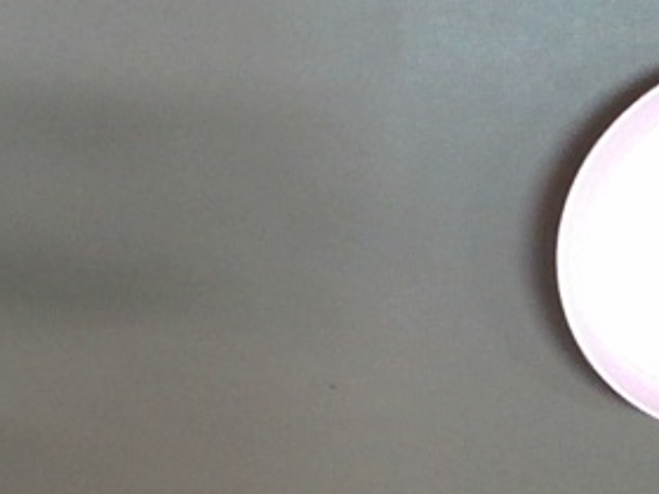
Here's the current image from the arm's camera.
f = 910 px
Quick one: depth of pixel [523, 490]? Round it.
about 53 cm
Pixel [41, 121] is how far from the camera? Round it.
about 49 cm
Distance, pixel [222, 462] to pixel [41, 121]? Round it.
about 22 cm
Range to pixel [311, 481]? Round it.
about 53 cm
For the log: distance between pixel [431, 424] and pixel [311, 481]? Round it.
about 8 cm
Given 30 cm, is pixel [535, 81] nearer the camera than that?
no
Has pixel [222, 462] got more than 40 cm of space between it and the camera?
yes
